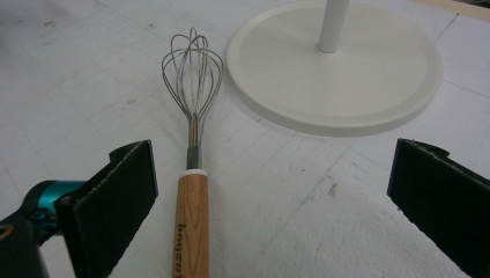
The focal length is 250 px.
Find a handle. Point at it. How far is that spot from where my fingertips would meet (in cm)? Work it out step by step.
Where the fingertips would meet: at (264, 153), depth ~ 11.2 cm
Handle: at (191, 238), depth ~ 14.2 cm
Ahead = object depth - fingertip depth = 14.2 - 11.2 = 3.0 cm
Right of the fingertips ~ -3.9 cm
Down from the fingertips ~ 5.0 cm
Distance = sqrt(ahead**2 + right**2 + down**2) = sqrt(3.0**2 + (-3.9)**2 + 5.0**2) = 7.0 cm
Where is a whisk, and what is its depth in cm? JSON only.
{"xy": [191, 63], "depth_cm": 27.5}
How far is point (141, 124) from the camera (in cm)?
22.5
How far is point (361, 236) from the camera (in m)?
0.152
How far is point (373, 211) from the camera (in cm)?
16.1
